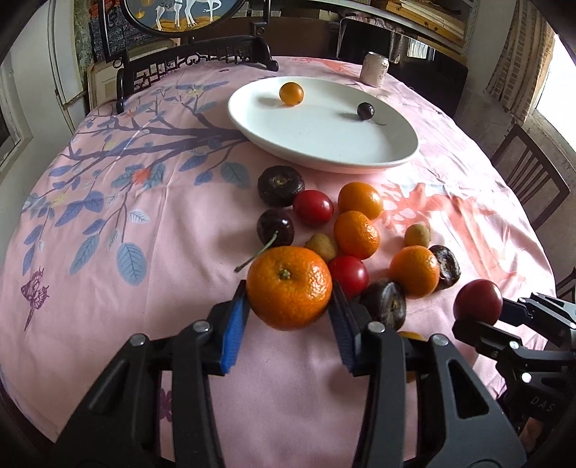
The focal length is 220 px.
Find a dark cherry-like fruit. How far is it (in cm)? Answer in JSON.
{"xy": [365, 110], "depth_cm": 28.2}
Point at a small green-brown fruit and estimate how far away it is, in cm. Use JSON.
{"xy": [322, 247], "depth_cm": 14.9}
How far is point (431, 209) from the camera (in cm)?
21.0
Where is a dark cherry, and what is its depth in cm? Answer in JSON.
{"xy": [275, 226], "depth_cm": 15.4}
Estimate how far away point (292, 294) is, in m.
0.098
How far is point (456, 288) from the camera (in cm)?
15.7
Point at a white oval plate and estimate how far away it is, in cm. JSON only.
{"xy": [324, 143], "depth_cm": 24.5}
